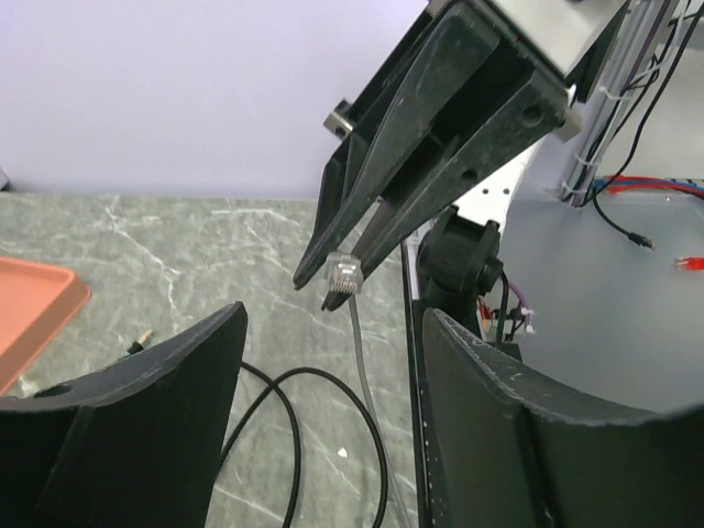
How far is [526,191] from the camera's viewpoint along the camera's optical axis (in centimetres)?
75.0

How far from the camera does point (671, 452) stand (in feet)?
0.127

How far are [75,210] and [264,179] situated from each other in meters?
0.317

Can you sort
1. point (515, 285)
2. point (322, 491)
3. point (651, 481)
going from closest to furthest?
1. point (651, 481)
2. point (322, 491)
3. point (515, 285)

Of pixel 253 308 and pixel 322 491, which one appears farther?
pixel 253 308

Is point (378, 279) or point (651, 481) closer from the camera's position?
point (651, 481)

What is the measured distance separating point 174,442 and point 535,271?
611 millimetres

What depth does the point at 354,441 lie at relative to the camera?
0.443 metres

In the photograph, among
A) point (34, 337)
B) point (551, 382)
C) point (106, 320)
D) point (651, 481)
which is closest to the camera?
point (651, 481)

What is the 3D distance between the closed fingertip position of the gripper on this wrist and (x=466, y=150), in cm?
8.5

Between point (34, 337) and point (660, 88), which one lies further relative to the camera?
point (660, 88)

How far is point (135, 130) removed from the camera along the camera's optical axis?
0.704m

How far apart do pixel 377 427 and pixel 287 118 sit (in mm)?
486

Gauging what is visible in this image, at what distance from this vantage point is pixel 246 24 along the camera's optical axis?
1.937ft

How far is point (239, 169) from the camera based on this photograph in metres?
0.756

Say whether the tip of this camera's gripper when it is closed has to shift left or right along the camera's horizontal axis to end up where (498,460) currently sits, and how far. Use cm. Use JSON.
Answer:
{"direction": "right", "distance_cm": 3.1}

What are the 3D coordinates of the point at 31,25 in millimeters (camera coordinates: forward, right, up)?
(595, -445, 336)

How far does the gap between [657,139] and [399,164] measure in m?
0.791

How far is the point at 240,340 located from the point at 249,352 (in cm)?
39.0

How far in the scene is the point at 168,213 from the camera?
2.322ft

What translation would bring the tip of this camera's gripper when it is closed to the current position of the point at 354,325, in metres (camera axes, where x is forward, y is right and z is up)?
(0.398, 0.011, -0.056)

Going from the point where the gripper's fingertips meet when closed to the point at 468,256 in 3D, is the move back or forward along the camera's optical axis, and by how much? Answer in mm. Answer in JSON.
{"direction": "forward", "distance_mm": 294}

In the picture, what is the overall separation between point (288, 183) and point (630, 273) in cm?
56.4

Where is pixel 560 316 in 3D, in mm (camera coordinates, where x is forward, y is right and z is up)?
(563, 276, -65)

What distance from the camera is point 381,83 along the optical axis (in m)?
0.200

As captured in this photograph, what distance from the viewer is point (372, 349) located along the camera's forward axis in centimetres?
52.5

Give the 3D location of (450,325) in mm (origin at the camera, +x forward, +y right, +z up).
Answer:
(124, 29, -17)
